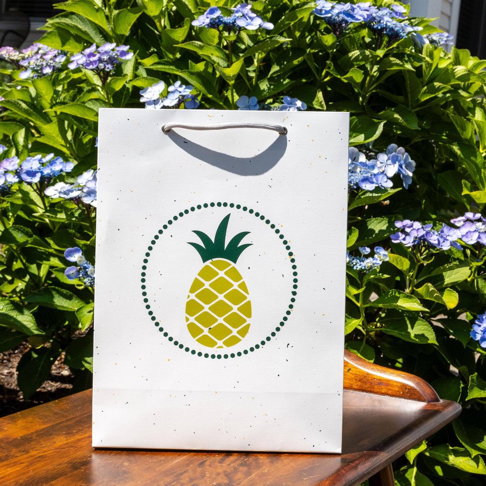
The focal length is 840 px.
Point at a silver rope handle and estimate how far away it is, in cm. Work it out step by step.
Pixel: (225, 126)
Edge pixels: (161, 125), (286, 128)
Apparent size = √((286 - 161)² + (128 - 125)²) = 125 px
True size ≈ 9.1 cm
Distance from the camera = focal length × true size / apparent size = 840 × 9.1 / 125 = 61.2 cm
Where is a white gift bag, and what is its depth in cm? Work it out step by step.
Pixel: (219, 281)
Edge pixels: (214, 448), (224, 111)
Apparent size = √((224 - 214)² + (448 - 111)²) = 337 px
True size ≈ 25.1 cm
Distance from the camera = focal length × true size / apparent size = 840 × 25.1 / 337 = 62.6 cm
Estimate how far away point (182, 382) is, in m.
0.626
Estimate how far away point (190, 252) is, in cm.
62.4
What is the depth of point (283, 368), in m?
0.625
